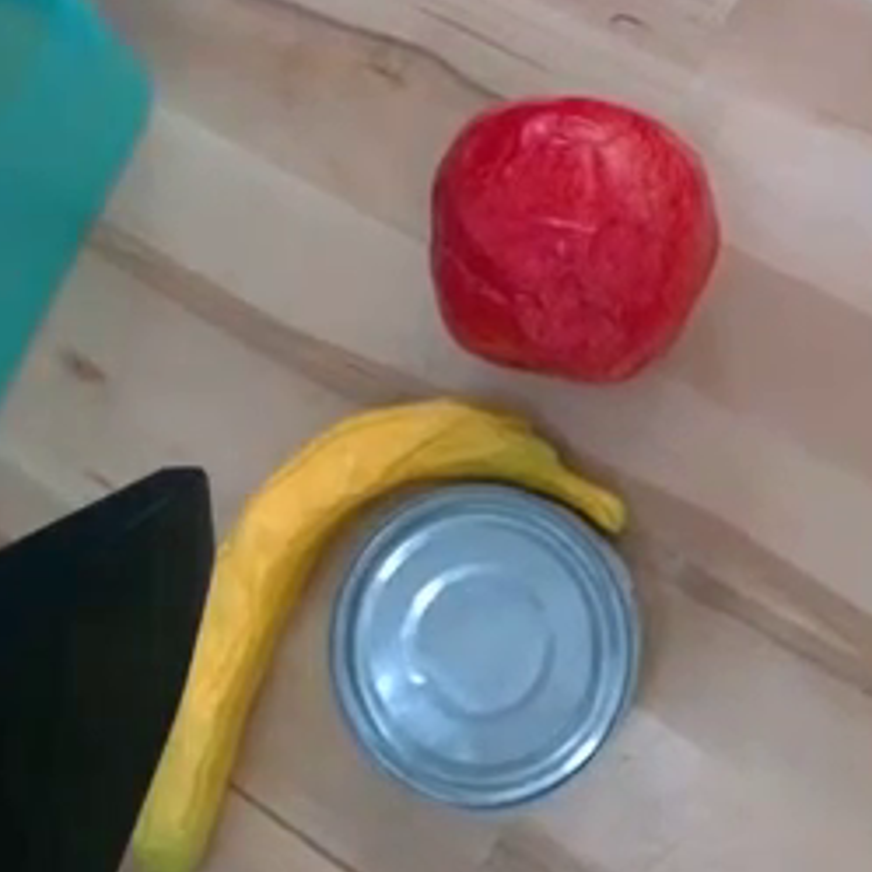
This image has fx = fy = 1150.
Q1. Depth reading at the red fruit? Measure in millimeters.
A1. About 277 millimetres from the camera.

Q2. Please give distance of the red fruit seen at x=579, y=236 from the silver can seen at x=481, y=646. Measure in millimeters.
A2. Straight line: 116 millimetres.

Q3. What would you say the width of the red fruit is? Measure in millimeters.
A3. Somewhere near 74 millimetres.

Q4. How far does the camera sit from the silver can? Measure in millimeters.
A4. It's about 310 millimetres away.

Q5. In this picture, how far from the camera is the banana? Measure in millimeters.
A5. Close to 326 millimetres.

